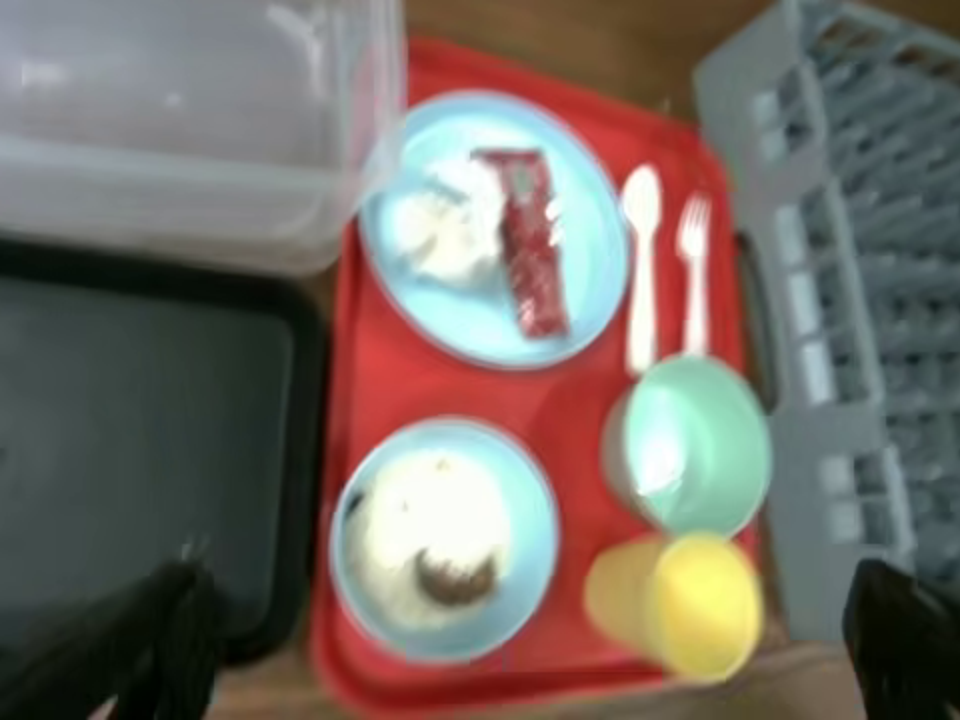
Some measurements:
Q1. does the sachet fall within 15 cm of gripper tips
A1. no

Q2. Guess how far the plate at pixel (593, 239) is from the lens.
A2. around 46.3 cm

Q3. How far must the arm move sideways so the gripper is aligned with the plate?
A3. right 4.0 cm

